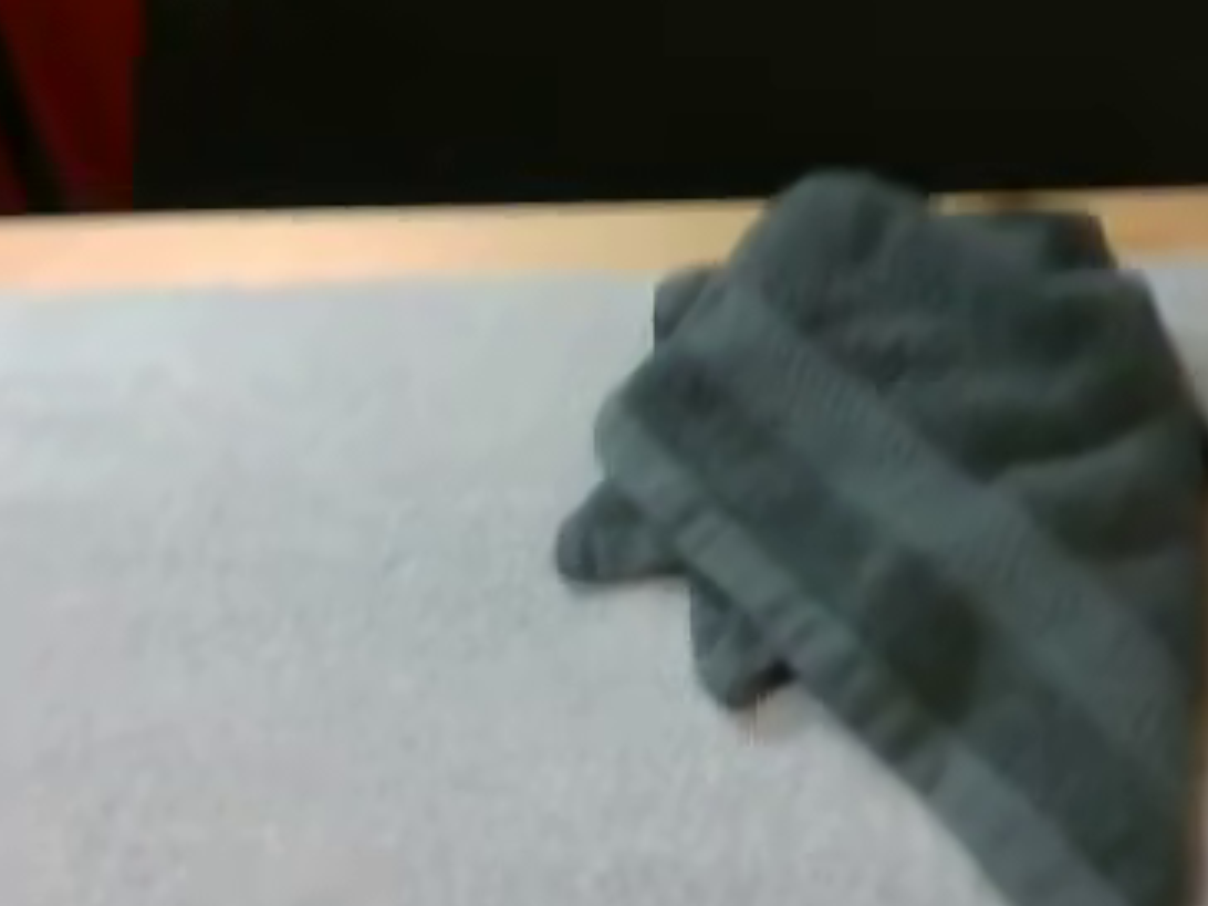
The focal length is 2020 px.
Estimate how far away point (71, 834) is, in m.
0.61
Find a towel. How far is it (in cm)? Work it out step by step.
Location: (910, 439)
Edges: (840, 720), (1153, 312)
Size in the image = sqrt((1153 - 840)^2 + (720 - 312)^2) = 514 px
True size: about 16.1 cm
Distance = focal length * true size / size in the image = 2020 * 16.1 / 514 = 63.3 cm
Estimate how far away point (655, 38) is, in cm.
116.9
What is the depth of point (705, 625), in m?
0.63
